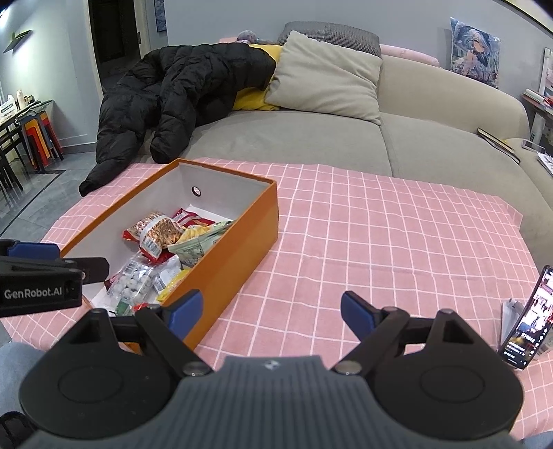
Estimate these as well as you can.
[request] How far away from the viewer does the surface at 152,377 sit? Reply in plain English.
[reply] The surface at 152,377 has a depth from the camera of 0.049 m.
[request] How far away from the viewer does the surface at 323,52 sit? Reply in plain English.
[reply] The surface at 323,52 has a depth from the camera of 0.871 m.
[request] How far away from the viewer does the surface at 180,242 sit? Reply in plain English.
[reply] The surface at 180,242 has a depth from the camera of 0.339 m.
